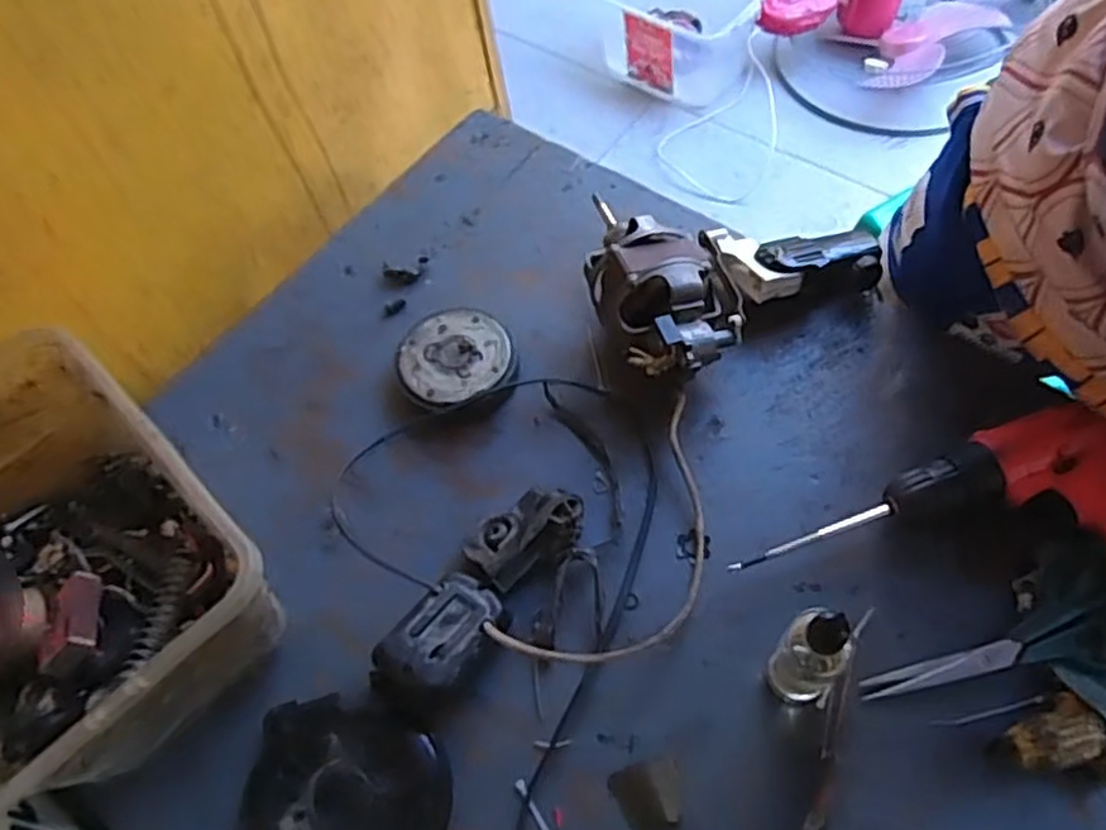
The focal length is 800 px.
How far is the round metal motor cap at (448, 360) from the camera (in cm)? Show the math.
Opposite edges: (394, 360), (516, 360)
Actual size ≈ 9.9 cm
Apparent size = 516 - 394 = 122 px
Depth = focal length × actual size / apparent size = 800 × 9.9 / 122 = 64.9 cm
